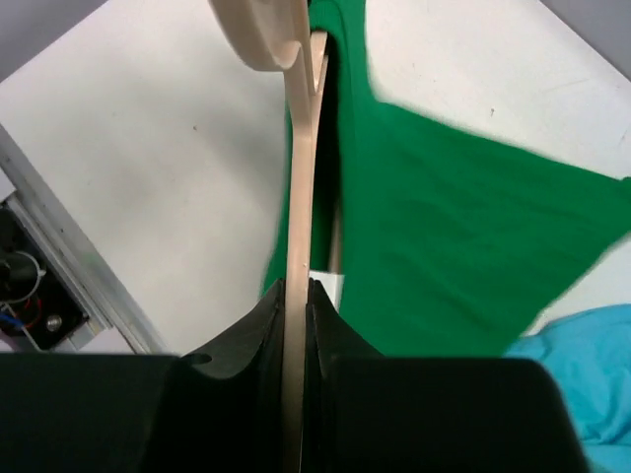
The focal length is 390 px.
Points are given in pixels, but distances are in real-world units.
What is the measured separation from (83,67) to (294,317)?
0.62m

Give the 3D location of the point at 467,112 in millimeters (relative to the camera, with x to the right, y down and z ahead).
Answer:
(207, -176, 522)

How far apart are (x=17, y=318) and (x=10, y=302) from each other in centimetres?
2.6

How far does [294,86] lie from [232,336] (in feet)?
0.25

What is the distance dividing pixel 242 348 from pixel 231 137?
19.38 inches

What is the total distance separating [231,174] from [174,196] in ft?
0.27

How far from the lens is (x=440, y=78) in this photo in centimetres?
53.1

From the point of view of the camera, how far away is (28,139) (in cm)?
54.5

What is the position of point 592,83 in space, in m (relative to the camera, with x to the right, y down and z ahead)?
(0.377, -0.217, 0.521)

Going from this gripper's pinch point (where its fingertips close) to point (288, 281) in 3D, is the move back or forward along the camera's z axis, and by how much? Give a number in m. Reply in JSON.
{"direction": "back", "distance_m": 0.031}

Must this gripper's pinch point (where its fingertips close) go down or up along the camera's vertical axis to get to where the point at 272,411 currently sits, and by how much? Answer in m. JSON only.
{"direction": "down", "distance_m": 0.019}

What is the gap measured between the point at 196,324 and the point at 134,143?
0.27 meters

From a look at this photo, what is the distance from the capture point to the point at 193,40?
1.823ft

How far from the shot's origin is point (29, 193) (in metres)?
0.53

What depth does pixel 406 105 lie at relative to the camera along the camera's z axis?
526mm

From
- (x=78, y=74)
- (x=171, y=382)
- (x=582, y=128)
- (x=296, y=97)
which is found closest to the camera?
(x=171, y=382)

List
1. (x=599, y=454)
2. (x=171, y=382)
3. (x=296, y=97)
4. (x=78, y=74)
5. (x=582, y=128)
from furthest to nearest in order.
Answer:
(x=78, y=74)
(x=582, y=128)
(x=599, y=454)
(x=296, y=97)
(x=171, y=382)

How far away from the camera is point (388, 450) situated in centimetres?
2.9

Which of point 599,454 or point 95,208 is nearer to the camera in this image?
point 599,454

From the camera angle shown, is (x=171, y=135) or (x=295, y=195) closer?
(x=295, y=195)

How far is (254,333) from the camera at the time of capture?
0.09 m

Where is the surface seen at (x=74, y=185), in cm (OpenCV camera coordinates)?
(-33.6, -7.9, 53.2)

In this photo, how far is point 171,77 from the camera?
54.9cm

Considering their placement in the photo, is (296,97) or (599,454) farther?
(599,454)

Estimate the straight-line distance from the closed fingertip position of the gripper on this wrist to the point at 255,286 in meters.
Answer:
0.36

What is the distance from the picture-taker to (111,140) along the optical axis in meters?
0.54

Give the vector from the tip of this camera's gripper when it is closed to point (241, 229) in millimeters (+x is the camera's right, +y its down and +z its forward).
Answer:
(-93, -34, 362)
